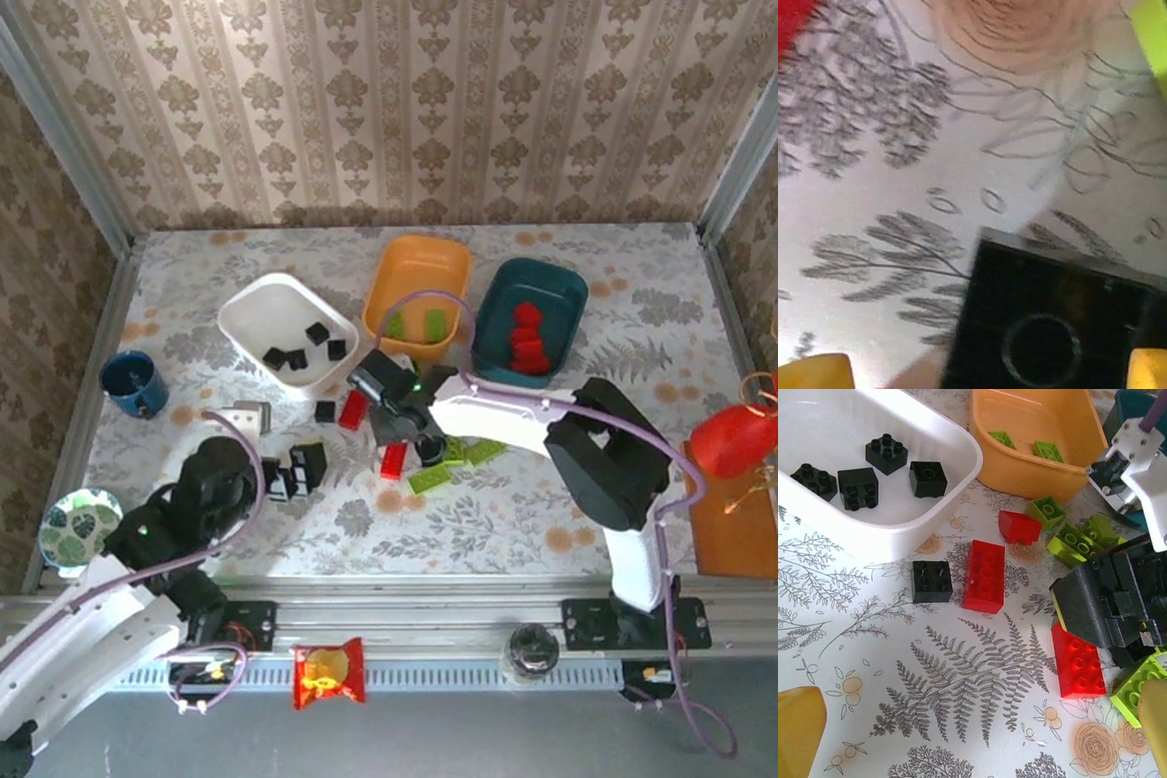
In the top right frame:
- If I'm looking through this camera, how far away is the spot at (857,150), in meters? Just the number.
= 0.123
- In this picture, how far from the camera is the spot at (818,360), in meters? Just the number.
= 0.088
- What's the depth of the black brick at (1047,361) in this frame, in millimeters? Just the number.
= 103
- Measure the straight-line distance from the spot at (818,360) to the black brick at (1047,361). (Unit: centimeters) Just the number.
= 3.9
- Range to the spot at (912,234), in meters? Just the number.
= 0.124
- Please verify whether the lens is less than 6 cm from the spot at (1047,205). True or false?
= false
